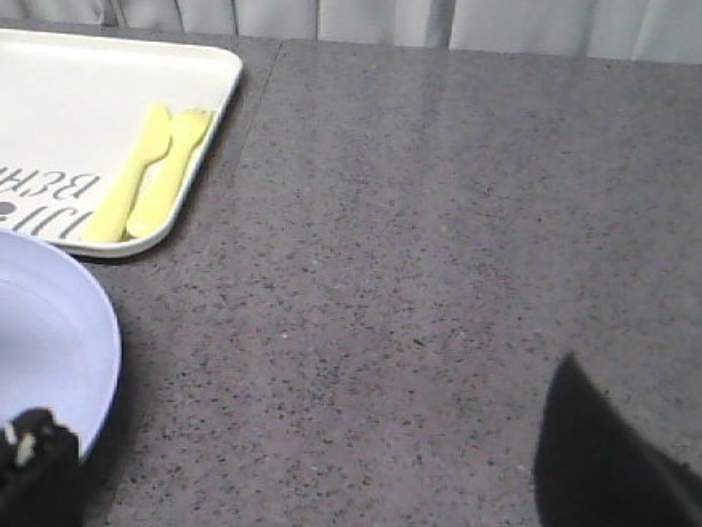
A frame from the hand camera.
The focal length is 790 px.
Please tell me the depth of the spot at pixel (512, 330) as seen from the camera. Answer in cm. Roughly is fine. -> 41cm
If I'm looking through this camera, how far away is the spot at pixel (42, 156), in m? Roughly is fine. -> 0.51m
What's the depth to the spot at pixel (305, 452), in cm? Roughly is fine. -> 34cm
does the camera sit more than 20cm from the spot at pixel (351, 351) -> yes
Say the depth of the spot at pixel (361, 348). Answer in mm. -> 393mm
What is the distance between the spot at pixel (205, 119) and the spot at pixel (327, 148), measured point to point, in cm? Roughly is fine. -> 9cm
